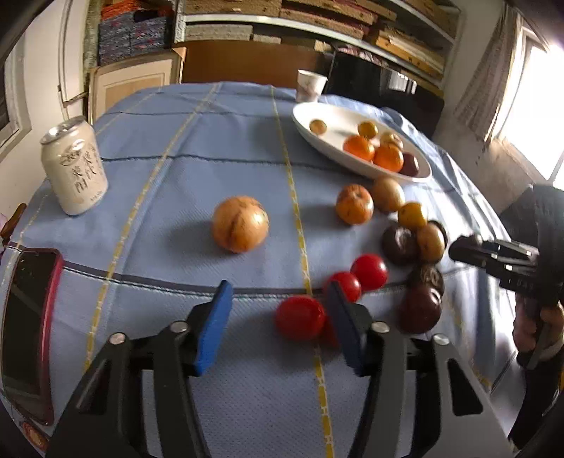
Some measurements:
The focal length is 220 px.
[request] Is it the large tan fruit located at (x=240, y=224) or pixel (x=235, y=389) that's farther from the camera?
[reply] The large tan fruit located at (x=240, y=224) is further.
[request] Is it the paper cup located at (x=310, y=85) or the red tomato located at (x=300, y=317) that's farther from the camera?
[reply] The paper cup is further.
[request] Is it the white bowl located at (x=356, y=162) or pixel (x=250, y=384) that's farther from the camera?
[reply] The white bowl located at (x=356, y=162) is further.
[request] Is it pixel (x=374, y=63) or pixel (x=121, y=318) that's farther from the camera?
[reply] Pixel (x=374, y=63) is further.
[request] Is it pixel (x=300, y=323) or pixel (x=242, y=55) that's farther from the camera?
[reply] Pixel (x=242, y=55) is further.
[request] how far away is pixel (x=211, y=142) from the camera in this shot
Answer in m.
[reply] 0.273 metres, roughly.
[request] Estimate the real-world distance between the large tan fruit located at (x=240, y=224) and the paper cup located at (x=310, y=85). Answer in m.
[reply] Somewhere around 0.452 metres.
